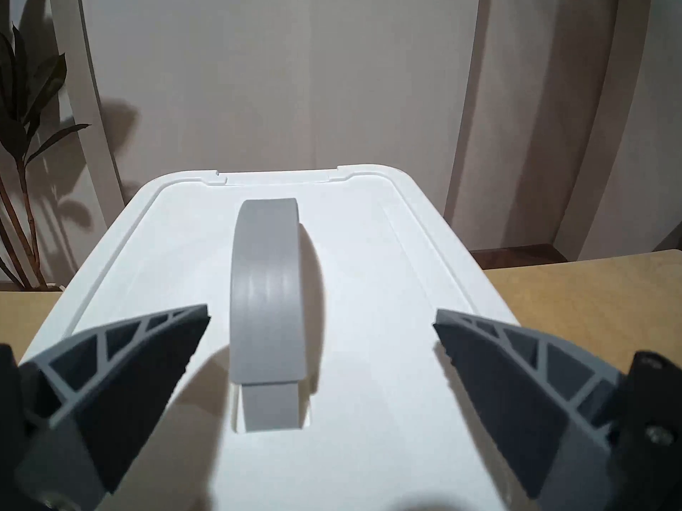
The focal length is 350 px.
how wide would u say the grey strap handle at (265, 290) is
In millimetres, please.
Around 24 millimetres, I'd say.
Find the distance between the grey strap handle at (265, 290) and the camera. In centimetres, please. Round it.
It's 11 centimetres away.
